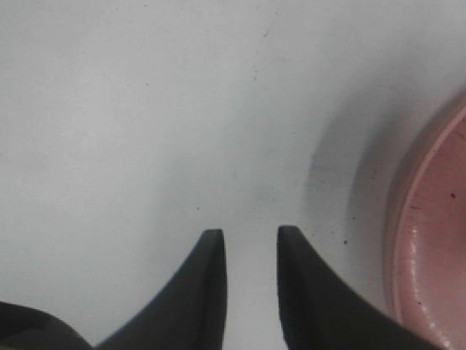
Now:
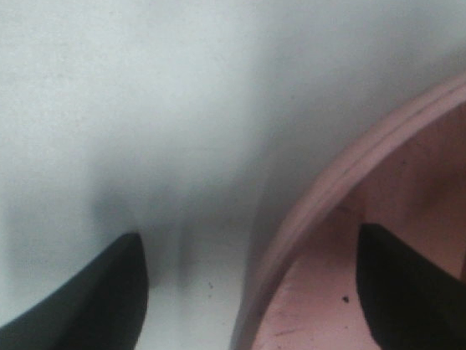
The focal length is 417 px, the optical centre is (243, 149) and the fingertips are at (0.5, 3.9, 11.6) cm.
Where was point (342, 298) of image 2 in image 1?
[450, 194]
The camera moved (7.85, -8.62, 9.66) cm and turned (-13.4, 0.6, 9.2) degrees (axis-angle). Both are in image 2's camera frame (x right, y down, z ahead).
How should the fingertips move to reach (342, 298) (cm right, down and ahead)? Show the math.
In image 1: (450, 194)
Lens distortion: small
Without the rotation = (450, 194) rotated by (13.4, -0.6, -9.2) degrees = (444, 63)
Parallax in y = 63 - 298 = -235 px
Pixels from centre = 63 - 149 = -86 px
Depth = (focal length * move down - pixels from centre * move ahead) / parallax = (417 * (-8.62) - (-86) * 9.66) / (-235) = (-3594.54 - (-830.76)) / (-235) = -2763.78 / (-235) = 11.8 cm
Right of the camera = (x - centre x) * depth / focal length = (342 - 243) * 11.8 / 417 = 2.8 cm
Down from the camera = (y - centre y) * depth / focal length = (298 - 149) * 11.8 / 417 = 4.2 cm
Offset = (right, down, depth) - fingertips = (2.8, 4.2, 11.8) - (0.5, 3.9, 11.6) = (2.3, 0.3, 0.2) cm
Between the fingers? maybe
